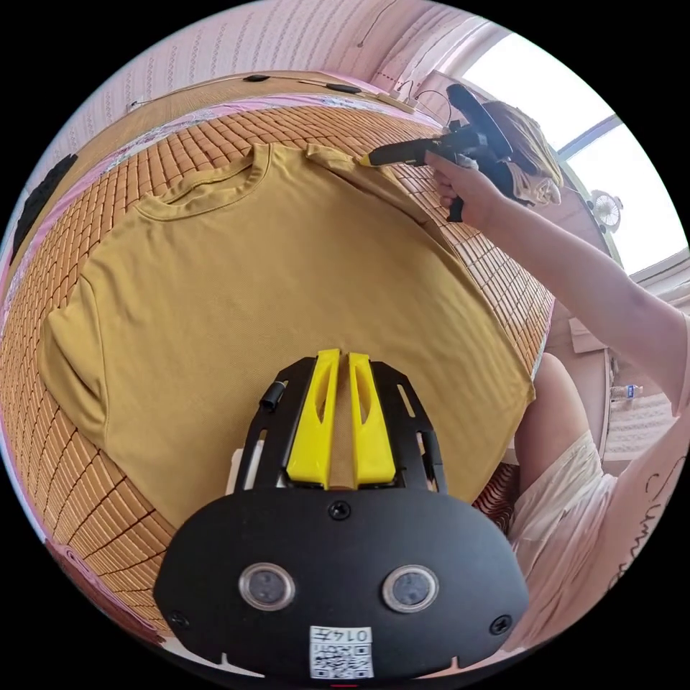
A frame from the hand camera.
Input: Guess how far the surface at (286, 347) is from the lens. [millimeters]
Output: 166 millimeters.
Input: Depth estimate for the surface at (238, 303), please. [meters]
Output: 0.161 meters.
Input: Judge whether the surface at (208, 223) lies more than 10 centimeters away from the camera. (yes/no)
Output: Yes.
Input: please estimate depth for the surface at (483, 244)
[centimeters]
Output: 30.9 centimeters.
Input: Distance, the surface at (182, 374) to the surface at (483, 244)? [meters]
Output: 0.495 meters.
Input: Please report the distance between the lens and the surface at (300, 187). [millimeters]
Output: 206 millimeters.
